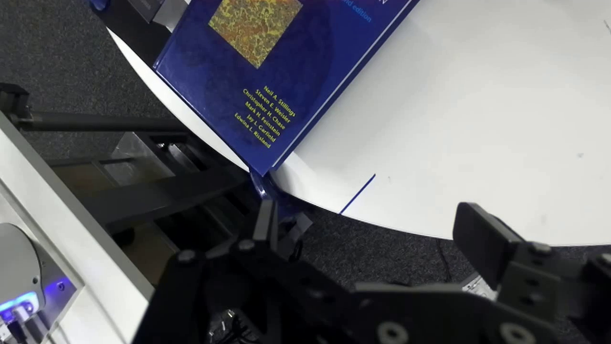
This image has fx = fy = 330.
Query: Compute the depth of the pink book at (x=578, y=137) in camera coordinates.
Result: not in this picture
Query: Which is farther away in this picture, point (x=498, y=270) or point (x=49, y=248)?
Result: point (x=49, y=248)
